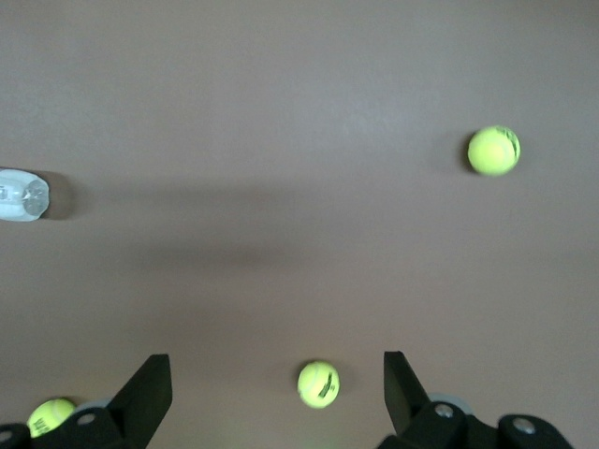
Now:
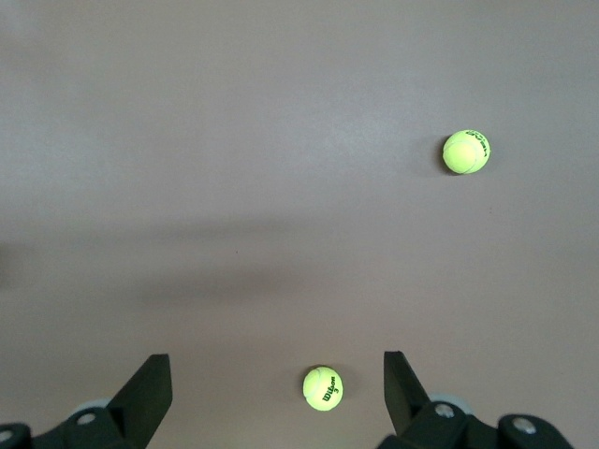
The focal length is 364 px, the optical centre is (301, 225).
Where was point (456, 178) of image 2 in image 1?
[479, 177]
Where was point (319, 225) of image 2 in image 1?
[329, 217]
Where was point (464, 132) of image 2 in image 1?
[494, 128]
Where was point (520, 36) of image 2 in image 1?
[568, 25]
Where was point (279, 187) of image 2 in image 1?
[289, 173]
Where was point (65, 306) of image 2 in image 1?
[56, 281]
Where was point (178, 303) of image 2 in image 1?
[174, 286]
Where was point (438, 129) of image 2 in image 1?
[465, 123]
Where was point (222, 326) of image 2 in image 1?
[219, 314]
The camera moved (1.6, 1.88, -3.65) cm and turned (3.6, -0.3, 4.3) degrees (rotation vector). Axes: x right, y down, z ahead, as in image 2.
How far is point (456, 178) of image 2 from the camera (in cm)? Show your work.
In image 1: (479, 177)
Lens distortion: small
With the camera's turn undone = (479, 177) rotated by (-3.6, 0.3, -4.3) degrees = (477, 187)
Disparity in x = 477 − 456 = 21 px
Pixels from centre = 477 − 301 = 176 px
Depth = (focal length × move right − pixels from centre × move ahead) ÷ disparity = (364 × 1.6 − 176 × (-3.65)) ÷ 21 = (582.4 − (-642.4)) ÷ 21 = 1224.8 ÷ 21 = 58.3 cm
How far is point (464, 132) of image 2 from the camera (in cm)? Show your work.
In image 1: (494, 128)
Lens distortion: small
With the camera's turn undone = (494, 128) rotated by (-3.6, 0.3, -4.3) degrees = (487, 138)
Disparity in x = 487 − 464 = 23 px
Pixels from centre = 487 − 301 = 186 px
Depth = (focal length × move right − pixels from centre × move ahead) ÷ disparity = (364 × 1.6 − 186 × (-3.65)) ÷ 23 = (582.4 − (-678.9)) ÷ 23 = 1261.3 ÷ 23 = 54.8 cm
